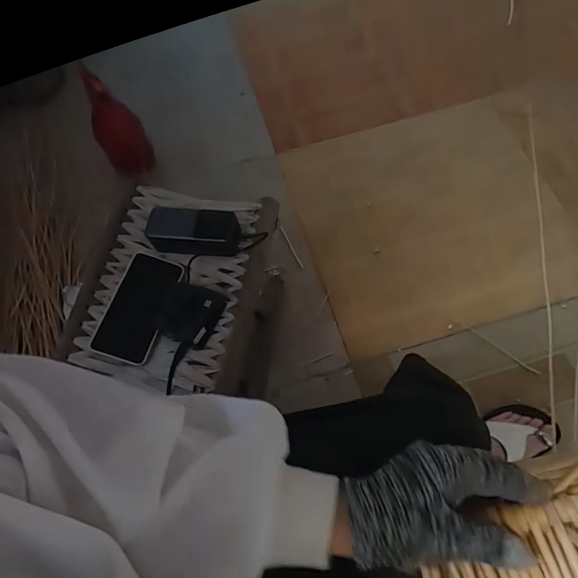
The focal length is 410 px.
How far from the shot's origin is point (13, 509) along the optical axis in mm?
224

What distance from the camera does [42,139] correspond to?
110.5cm

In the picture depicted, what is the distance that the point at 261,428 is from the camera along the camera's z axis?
311 millimetres

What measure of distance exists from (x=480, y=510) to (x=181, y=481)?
0.694ft

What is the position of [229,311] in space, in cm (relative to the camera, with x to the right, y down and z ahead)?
(-8.4, 3.2, 58.2)

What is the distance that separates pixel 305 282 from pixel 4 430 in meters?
0.739

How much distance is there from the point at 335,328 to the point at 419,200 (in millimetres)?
475

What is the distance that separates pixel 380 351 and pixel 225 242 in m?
0.455

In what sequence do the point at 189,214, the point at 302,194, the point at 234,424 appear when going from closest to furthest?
the point at 234,424
the point at 189,214
the point at 302,194

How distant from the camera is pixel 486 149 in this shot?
1140mm

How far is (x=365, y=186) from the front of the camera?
106.6cm

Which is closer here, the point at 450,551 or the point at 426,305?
the point at 450,551

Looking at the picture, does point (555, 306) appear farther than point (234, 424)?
Yes

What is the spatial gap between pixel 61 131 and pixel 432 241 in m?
0.986

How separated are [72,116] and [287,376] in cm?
83.5

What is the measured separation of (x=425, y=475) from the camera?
0.280 m

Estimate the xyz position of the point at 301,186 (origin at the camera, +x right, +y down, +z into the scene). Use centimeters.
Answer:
(3.0, -24.3, 97.8)

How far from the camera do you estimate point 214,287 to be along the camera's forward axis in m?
0.610

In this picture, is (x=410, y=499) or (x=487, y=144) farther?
(x=487, y=144)

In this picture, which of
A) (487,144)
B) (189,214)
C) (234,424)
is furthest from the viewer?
(487,144)

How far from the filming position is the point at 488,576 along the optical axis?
284 mm

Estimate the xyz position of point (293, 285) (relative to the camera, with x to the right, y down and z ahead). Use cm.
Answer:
(1.0, -0.8, 94.1)

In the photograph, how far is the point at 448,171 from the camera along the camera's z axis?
1135 mm
